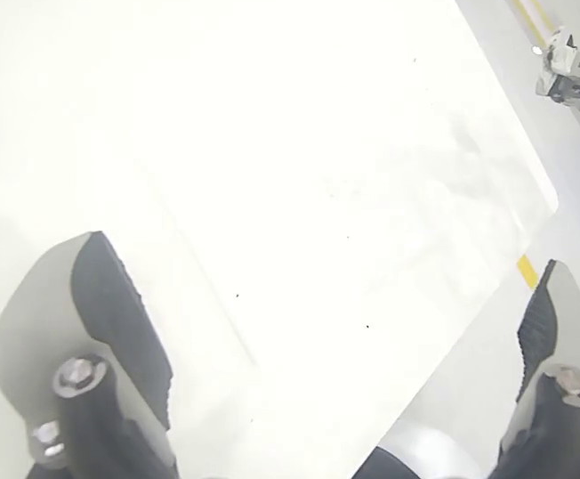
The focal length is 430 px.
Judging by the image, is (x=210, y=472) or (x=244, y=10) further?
(x=244, y=10)

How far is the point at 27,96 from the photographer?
311mm

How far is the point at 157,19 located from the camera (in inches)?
15.17

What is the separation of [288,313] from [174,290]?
0.314ft

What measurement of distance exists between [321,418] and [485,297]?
283mm

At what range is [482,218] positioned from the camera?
0.558 meters

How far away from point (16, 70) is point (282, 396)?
30.5 centimetres

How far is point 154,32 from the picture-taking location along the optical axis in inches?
14.92

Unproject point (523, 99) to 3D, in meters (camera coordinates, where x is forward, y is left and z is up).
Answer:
(2.226, -1.298, 0.787)

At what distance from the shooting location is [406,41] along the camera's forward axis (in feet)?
1.920

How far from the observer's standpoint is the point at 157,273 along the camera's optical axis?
0.319m

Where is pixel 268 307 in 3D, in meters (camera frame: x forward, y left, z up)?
(0.355, 0.017, -0.056)

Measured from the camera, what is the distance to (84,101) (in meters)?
0.330

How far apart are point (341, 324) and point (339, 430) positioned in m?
0.090

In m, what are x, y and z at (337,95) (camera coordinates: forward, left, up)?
(0.474, -0.053, 0.161)

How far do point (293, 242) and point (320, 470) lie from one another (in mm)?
190

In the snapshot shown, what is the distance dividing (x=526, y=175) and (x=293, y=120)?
0.457m

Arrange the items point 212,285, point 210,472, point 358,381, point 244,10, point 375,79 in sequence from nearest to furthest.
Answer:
1. point 210,472
2. point 212,285
3. point 358,381
4. point 244,10
5. point 375,79

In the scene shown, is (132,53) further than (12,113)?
Yes

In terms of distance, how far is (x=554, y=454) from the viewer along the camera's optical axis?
0.067 metres

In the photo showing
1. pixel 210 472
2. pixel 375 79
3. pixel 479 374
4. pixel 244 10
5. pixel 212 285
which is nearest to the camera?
pixel 210 472

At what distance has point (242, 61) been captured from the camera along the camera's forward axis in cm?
41.9

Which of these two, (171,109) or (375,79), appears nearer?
(171,109)
